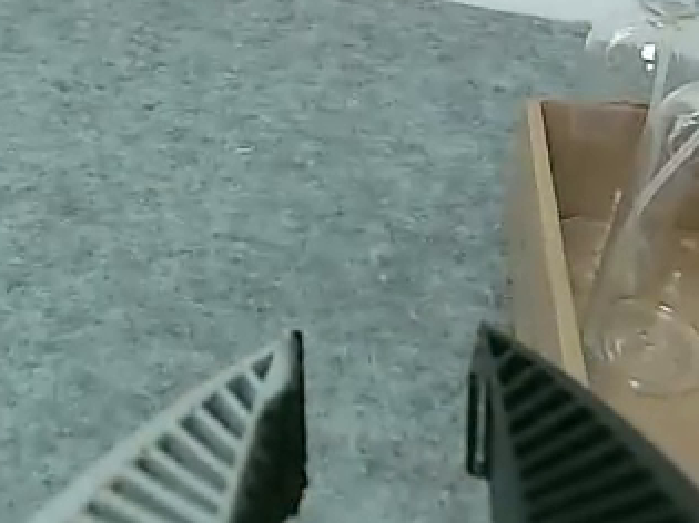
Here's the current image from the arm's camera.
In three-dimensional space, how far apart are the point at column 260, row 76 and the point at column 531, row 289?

distance from the point at column 260, row 76 to the point at column 531, row 289 is roughly 142 mm

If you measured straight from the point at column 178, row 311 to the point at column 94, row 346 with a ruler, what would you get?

Between the point at column 178, row 311 and the point at column 94, row 346, the distance is 24 mm.

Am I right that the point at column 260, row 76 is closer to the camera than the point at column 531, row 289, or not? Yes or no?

no

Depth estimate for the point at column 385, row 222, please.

The point at column 385, row 222 lies at roughly 311 mm from the camera.

